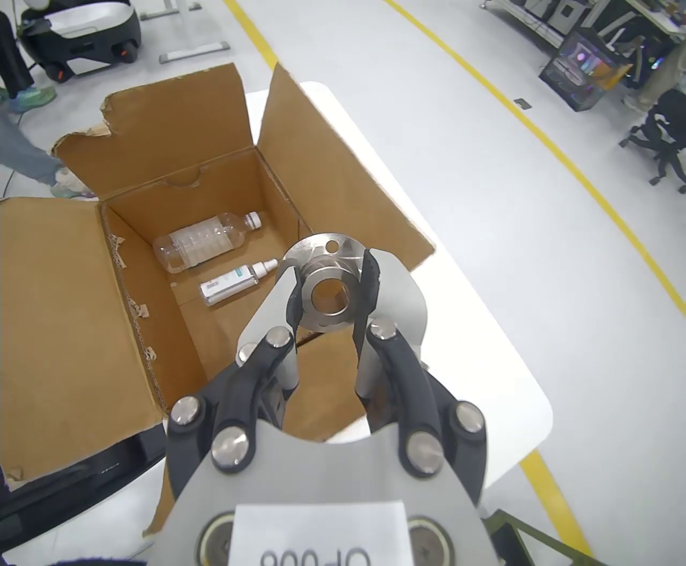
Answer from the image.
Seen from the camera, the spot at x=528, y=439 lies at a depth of 41.2 centimetres.
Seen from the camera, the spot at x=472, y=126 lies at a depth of 163.5 centimetres.
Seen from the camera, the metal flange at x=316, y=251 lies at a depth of 13.1 centimetres.
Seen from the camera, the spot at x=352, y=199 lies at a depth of 27.1 centimetres.
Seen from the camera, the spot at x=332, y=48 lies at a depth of 181.8 centimetres.
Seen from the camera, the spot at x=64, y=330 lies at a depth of 24.3 centimetres.
